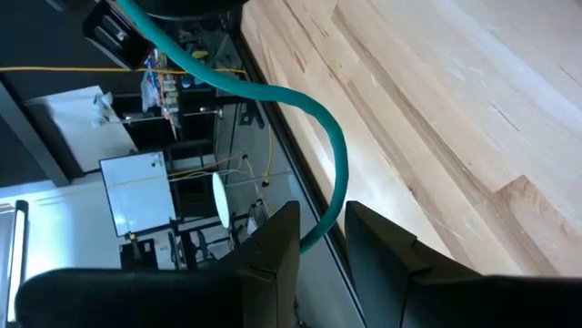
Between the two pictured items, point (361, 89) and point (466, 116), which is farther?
point (361, 89)

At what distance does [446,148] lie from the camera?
22.8 cm

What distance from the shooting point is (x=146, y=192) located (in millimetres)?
4329

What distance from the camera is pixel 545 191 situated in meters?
0.174

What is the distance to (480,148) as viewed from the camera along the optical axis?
20.4 centimetres

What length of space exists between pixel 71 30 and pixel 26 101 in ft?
3.680

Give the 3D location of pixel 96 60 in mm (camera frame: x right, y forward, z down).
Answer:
(-2148, 3178, -1160)

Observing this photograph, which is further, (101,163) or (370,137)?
(101,163)

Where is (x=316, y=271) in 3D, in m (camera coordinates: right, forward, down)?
(0.181, 2.384, 0.849)

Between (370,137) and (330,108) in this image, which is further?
(330,108)

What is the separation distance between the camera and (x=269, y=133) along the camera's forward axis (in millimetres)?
2814

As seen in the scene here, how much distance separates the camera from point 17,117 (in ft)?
11.051

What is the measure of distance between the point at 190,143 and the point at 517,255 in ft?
17.320

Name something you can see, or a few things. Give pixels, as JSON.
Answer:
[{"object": "cord", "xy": [313, 108]}]

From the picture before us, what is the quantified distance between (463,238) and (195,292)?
245mm

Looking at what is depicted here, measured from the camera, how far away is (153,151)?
465.6 cm

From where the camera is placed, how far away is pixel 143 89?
2.561 meters

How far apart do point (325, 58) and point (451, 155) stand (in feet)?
0.642
